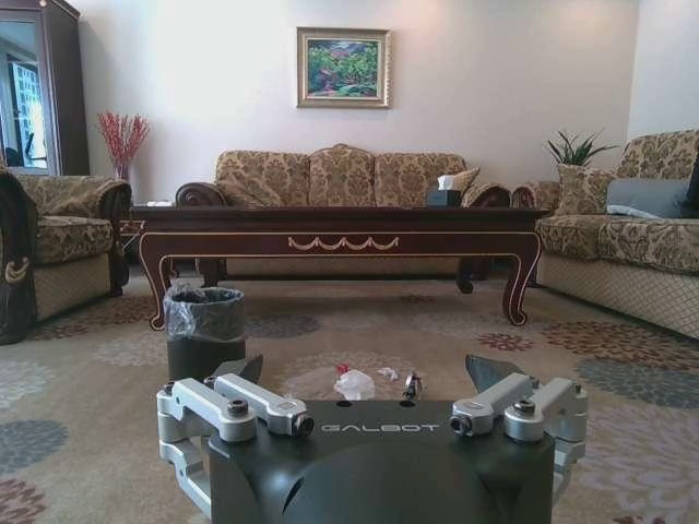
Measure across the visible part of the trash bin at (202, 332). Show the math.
True size ≈ 20.2 cm
Opposite edges: (166, 333), (243, 331)
Apparent size = √((243 − 166)² + (333 − 331)²) = 77 px
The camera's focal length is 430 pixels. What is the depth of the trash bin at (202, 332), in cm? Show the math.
Depth = focal length × true size / apparent size = 430 × 20.2 / 77 = 112.8 cm
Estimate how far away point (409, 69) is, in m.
3.665
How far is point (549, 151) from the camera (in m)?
3.814
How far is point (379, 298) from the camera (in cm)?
238.4
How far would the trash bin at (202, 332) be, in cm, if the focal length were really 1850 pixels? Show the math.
Depth = focal length × true size / apparent size = 1850 × 20.2 / 77 = 485.3 cm
